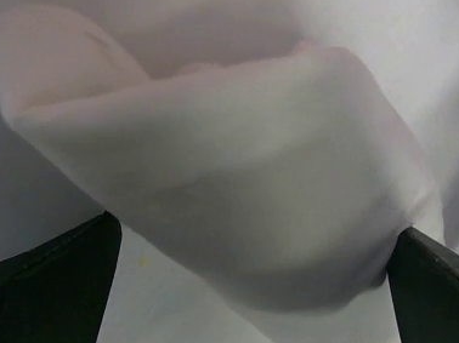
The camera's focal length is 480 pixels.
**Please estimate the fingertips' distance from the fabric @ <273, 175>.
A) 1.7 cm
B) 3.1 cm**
B

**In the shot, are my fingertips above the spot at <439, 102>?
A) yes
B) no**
B

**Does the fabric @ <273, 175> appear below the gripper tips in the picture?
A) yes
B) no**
B

